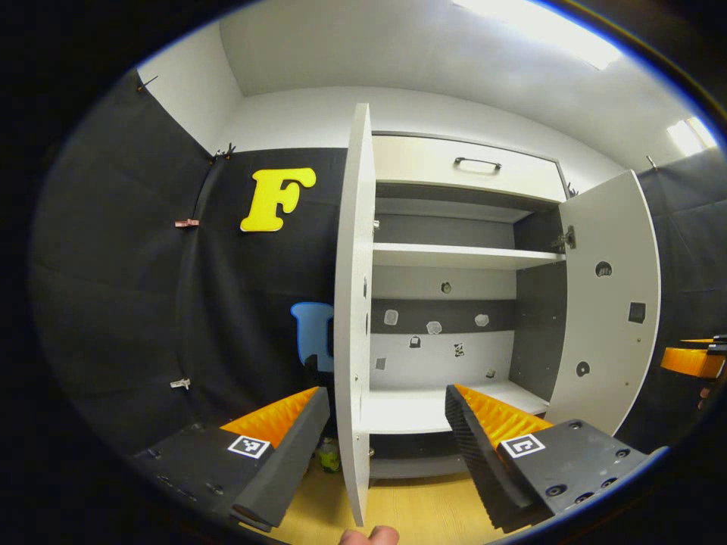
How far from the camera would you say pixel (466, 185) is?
The depth is 0.45 meters.
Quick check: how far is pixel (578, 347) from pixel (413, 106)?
About 1.38 meters.
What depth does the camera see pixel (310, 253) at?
It's 0.80 meters away.
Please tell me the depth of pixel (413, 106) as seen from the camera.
1.00 meters or so.
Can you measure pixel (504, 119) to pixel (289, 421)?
That's roughly 1.69 meters.
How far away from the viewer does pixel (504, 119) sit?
I'd estimate 1.01 meters.
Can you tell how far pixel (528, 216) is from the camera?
Looks like 0.60 meters.
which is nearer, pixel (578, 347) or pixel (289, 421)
Pixel (289, 421) is the nearer one.
